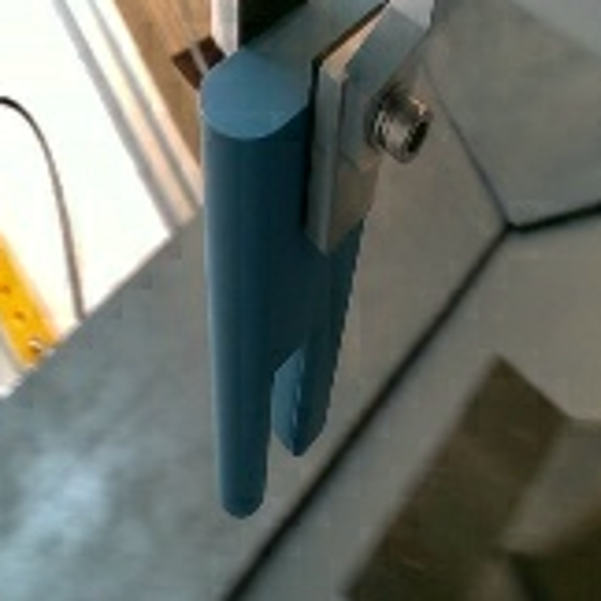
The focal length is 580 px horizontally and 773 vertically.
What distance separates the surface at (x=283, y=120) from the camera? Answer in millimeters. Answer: 113 mm.
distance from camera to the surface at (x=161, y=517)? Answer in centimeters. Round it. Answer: 36 cm.
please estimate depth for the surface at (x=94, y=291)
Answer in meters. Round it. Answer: 0.54 m.
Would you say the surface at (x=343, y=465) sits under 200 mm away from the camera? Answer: Nope.
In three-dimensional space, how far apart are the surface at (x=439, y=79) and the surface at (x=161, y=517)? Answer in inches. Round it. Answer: 16 in.
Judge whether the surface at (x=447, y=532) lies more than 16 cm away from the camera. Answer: Yep.
